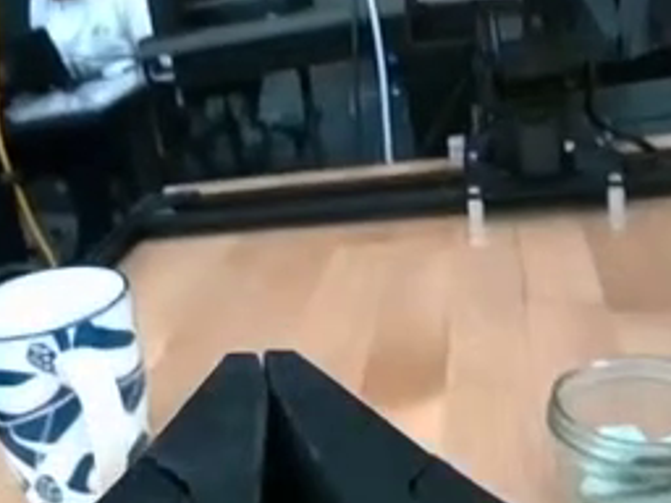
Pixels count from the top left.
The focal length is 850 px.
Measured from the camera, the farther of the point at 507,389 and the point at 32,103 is the point at 32,103.
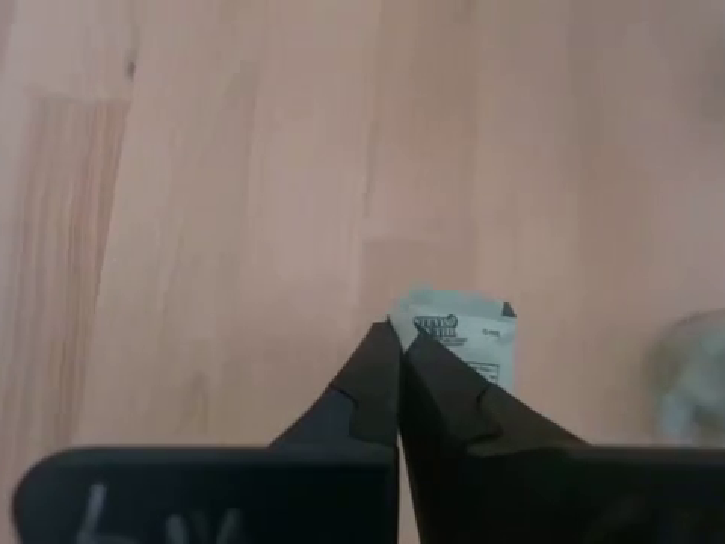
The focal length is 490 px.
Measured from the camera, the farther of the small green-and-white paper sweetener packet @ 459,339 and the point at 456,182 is the point at 456,182.
